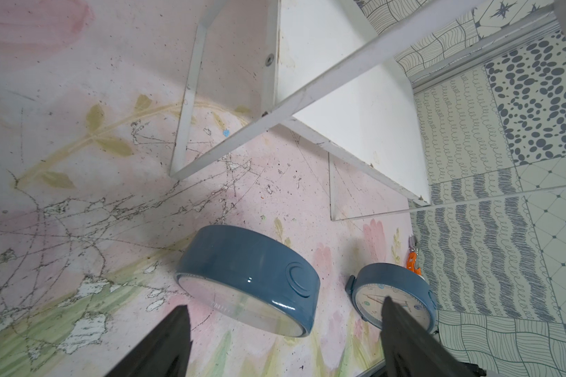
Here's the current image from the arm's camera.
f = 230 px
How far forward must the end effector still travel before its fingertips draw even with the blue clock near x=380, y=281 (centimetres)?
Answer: 19.6 centimetres.
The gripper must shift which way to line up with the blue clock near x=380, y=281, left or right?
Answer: Right.
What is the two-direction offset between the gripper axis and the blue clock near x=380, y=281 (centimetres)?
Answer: 14.4 centimetres to the right, 19.8 centimetres down.
